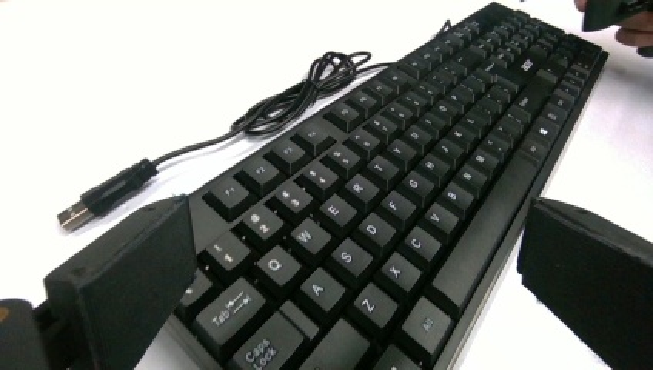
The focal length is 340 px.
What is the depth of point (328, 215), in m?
0.153
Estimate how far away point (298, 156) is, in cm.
17.2
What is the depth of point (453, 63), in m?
0.258
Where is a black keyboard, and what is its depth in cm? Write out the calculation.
Position in the image: (356, 227)
Endpoints: (269, 142), (505, 259)
Span in pixels = √((505 - 269)² + (259 - 142)²) = 263 px
Real span ≈ 13.1 cm
Distance = focal length · real span / span in pixels = 340 · 13.1 / 263 = 16.9 cm
